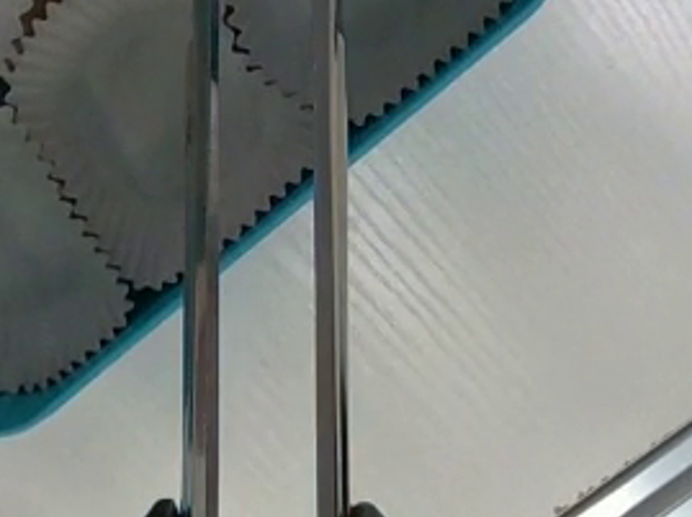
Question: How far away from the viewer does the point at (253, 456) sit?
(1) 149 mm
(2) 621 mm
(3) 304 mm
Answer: 3

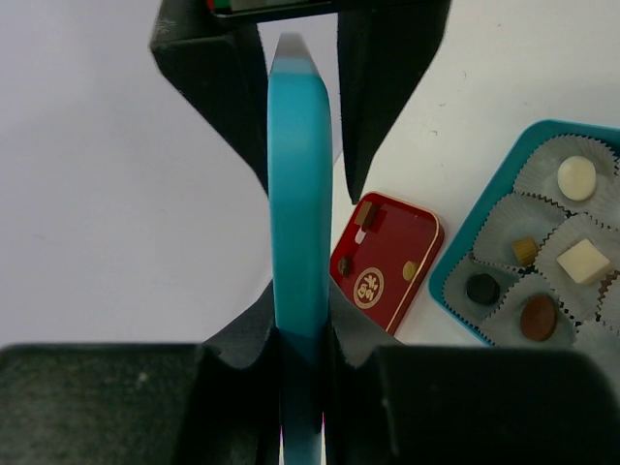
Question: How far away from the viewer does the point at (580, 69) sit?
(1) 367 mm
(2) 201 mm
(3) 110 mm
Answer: 1

